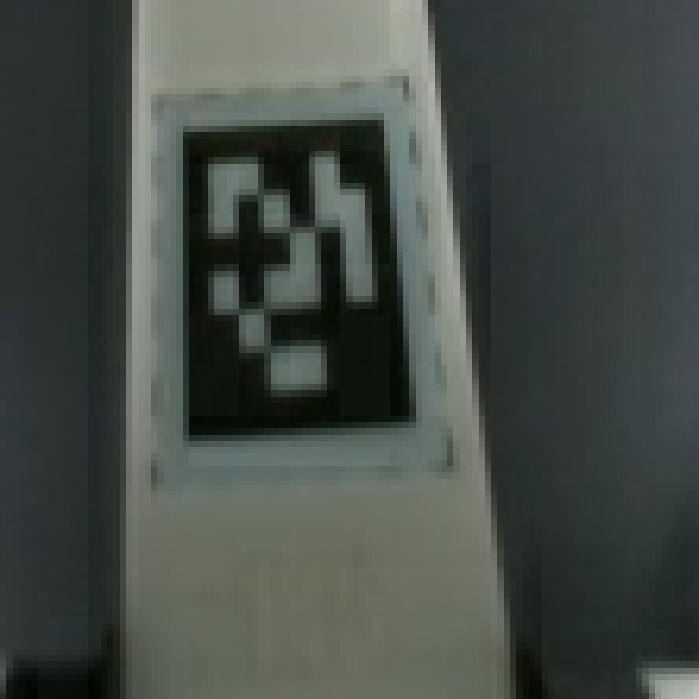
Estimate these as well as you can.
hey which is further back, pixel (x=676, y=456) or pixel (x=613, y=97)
Pixel (x=676, y=456).

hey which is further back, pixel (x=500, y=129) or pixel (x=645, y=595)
Pixel (x=645, y=595).

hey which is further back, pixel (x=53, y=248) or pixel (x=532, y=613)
Pixel (x=532, y=613).

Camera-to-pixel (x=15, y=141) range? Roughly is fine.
30cm.

